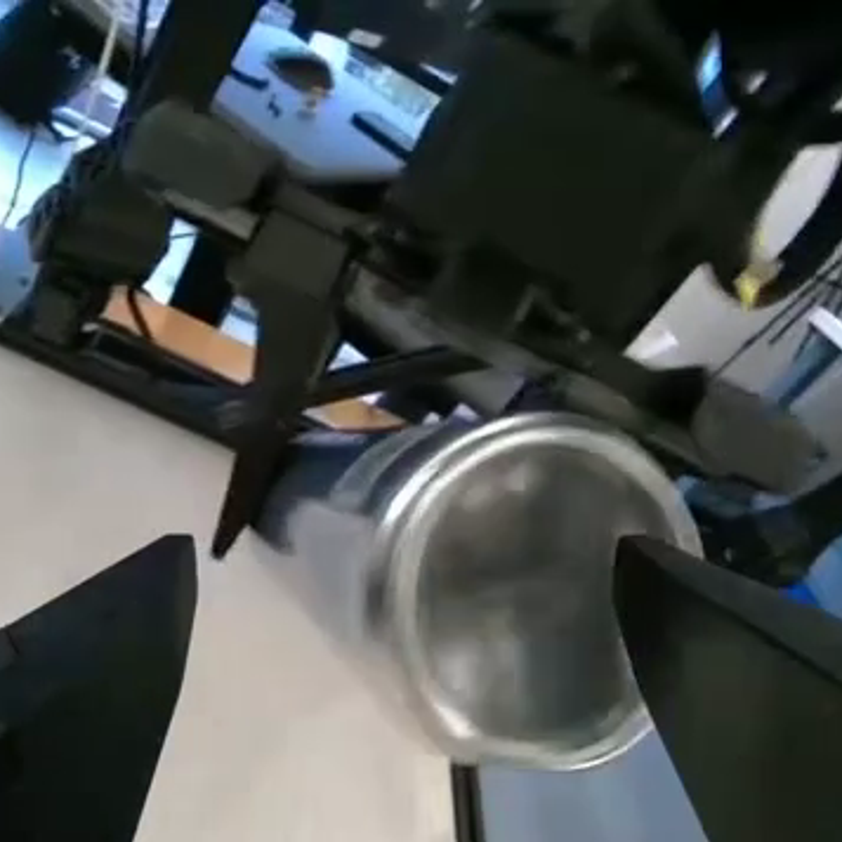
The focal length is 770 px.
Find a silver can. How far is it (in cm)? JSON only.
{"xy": [444, 529], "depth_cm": 12.5}
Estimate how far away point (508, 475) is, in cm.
12.5
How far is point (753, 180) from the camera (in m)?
0.136
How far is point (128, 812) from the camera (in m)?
0.084
